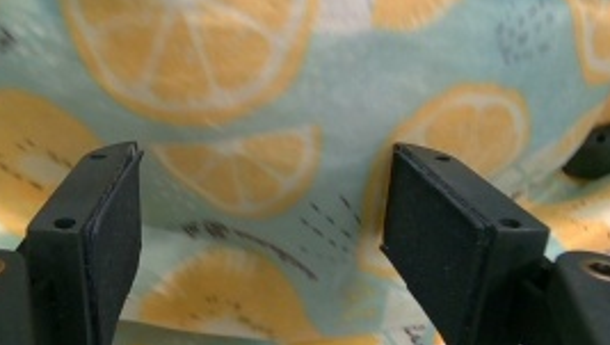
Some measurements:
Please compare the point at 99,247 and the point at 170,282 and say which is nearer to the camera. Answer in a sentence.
Of the point at 170,282 and the point at 99,247, the one nearer the lens is the point at 99,247.

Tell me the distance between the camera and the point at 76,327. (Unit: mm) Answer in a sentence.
From the viewpoint of this photo, the point at 76,327 is 71 millimeters away.

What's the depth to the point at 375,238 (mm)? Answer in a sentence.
From the viewpoint of this photo, the point at 375,238 is 125 millimeters away.

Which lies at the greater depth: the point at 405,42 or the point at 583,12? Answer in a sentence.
Of the pair the point at 405,42 and the point at 583,12, the one farther out is the point at 583,12.

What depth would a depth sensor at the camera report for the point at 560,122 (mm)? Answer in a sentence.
In this image, the depth of the point at 560,122 is roughly 157 millimeters.

